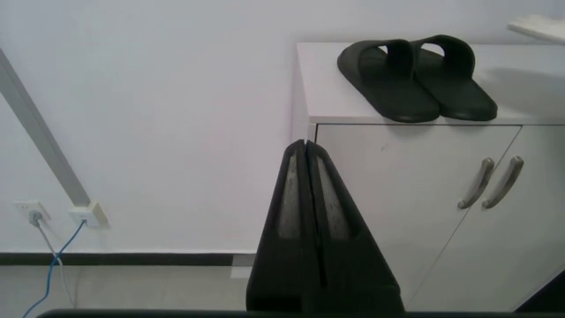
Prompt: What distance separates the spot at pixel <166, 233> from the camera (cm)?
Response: 82.3 centimeters.

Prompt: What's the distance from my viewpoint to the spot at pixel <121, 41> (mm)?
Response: 501 millimeters.

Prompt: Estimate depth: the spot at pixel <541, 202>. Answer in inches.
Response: 16.1 inches.

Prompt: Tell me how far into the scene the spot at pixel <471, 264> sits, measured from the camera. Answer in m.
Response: 0.498 meters.

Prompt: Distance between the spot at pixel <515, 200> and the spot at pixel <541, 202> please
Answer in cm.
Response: 4.8 centimeters.

